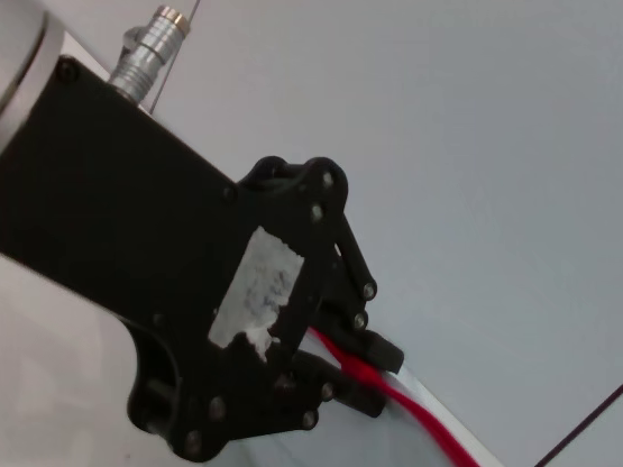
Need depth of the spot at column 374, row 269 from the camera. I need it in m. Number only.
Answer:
0.49
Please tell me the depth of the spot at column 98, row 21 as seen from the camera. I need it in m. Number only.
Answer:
0.65
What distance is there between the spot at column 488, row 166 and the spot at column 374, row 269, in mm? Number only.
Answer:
114
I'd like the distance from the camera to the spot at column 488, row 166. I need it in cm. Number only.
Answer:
42
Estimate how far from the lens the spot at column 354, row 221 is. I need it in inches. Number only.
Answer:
19
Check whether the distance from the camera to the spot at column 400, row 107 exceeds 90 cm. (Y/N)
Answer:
N.
